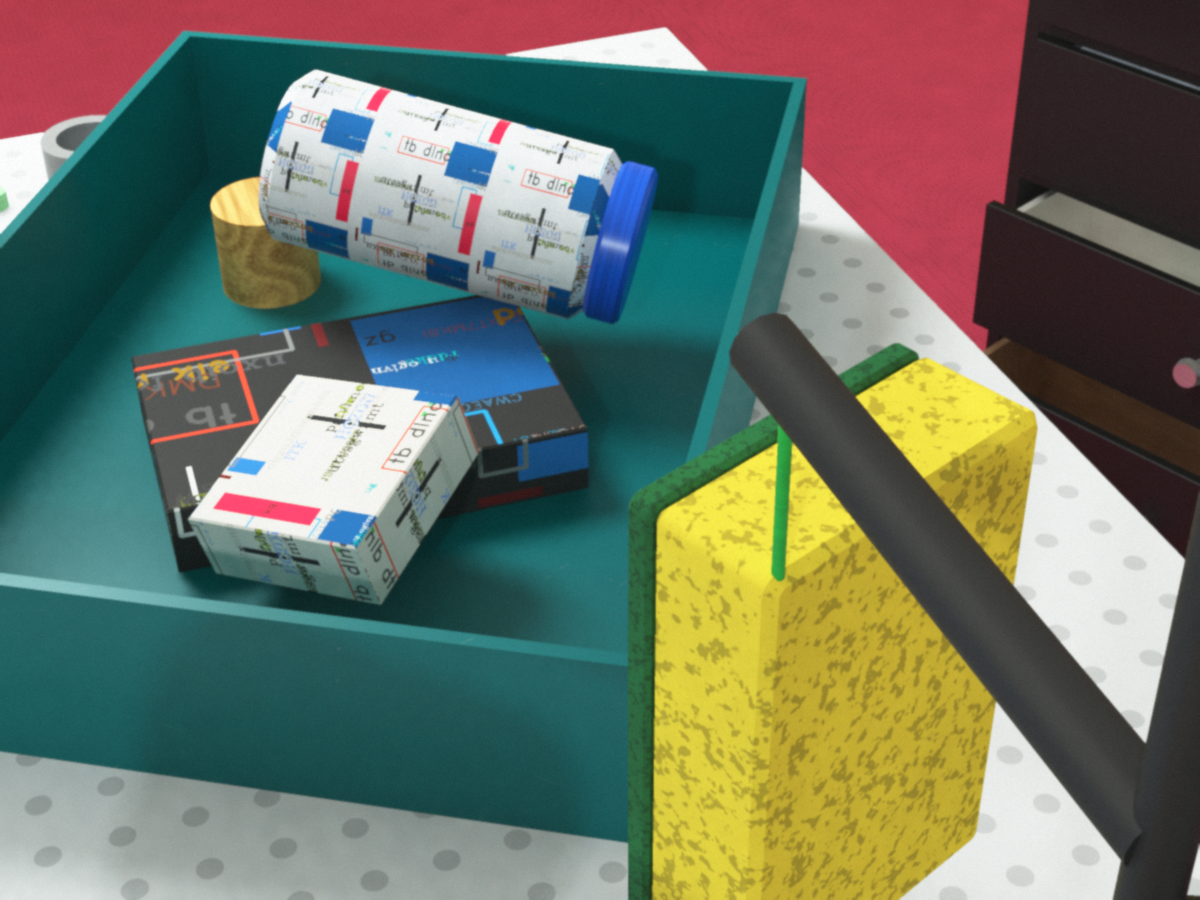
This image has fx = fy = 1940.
Query: Estimate how far from the lens the box at column 336, row 487 is. (Unit: cm) No need to be exact. Answer in JSON.
Result: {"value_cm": 66}
Query: For this image, is the camera closer to the sponge at column 814, row 666 or not, when compared with the cylinder at column 257, row 255? Answer in JSON.
Result: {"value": true}
Query: Tell me the distance from the camera to pixel column 461, row 697. (Unit: cm) No need to be exact. Answer in JSON.
Result: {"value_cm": 59}
Query: Could you check which is nearer to the camera, the jar at column 455, row 197 or pixel column 596, row 47? Answer in JSON.
Result: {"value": "jar at column 455, row 197"}
Query: Give me the range from the camera to pixel column 374, row 432. (Unit: cm) No need to be exact. Answer in JSON.
Result: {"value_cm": 68}
Query: What's nearer the camera in this picture, pixel column 840, row 545 or pixel column 238, row 127? Answer in JSON.
Result: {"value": "pixel column 840, row 545"}
Query: How far into the scene is pixel column 226, row 608, counting from the camera? (Unit: cm) No need to be exact. Answer in JSON.
Result: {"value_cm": 59}
Query: Are the camera and pixel column 412, row 726 more than 90 centimeters apart? Answer in JSON.
Result: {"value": false}
